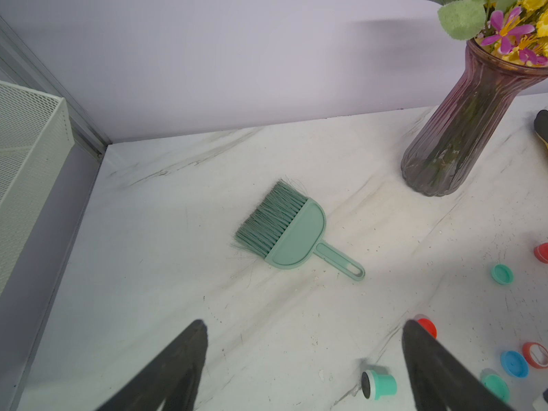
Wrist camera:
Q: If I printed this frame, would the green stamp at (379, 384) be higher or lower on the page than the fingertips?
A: lower
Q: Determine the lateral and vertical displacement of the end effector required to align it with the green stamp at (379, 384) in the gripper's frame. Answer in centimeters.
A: right 7.8, down 19.3
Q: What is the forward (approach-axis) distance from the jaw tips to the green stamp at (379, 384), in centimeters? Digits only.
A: 7.9
